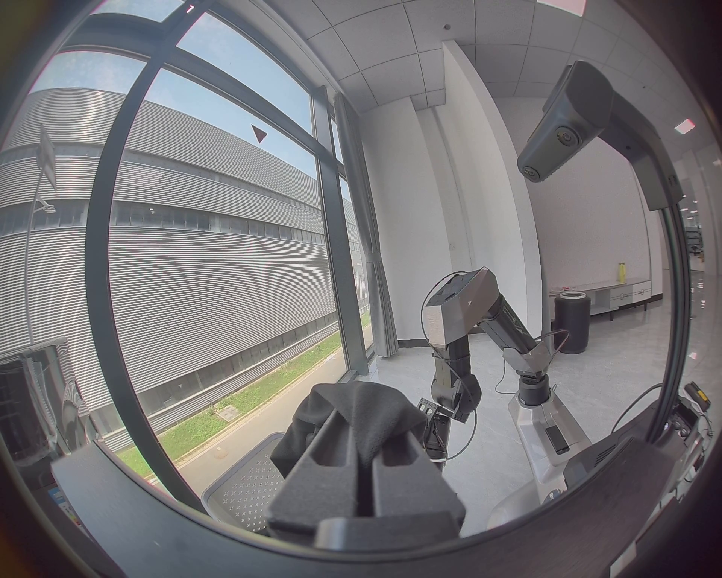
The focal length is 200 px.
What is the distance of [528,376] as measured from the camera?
356mm

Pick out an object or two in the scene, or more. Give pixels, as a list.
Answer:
- garment (354, 406)

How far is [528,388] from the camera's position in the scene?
0.349m
